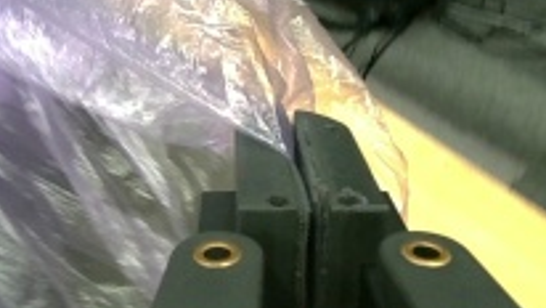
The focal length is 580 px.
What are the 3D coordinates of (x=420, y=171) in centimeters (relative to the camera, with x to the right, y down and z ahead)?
(11.0, 1.2, 44.3)

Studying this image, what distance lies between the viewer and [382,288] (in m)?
0.07

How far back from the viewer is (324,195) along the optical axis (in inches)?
3.26

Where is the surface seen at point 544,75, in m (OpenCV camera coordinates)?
(0.774, -0.226, 1.683)

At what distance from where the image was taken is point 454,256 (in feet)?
0.23

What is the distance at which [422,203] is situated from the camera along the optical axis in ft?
1.38

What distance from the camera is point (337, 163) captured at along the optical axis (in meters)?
0.09

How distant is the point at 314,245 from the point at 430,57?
1.71m

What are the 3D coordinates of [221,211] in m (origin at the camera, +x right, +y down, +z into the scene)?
(-0.008, 0.009, 0.088)

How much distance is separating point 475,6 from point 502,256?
167.2 centimetres

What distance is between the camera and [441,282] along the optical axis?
66 mm

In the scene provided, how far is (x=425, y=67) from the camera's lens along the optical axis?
65.22 inches

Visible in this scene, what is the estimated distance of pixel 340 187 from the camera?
84 mm

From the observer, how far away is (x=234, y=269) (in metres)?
0.07

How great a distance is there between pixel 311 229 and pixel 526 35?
76.20 inches
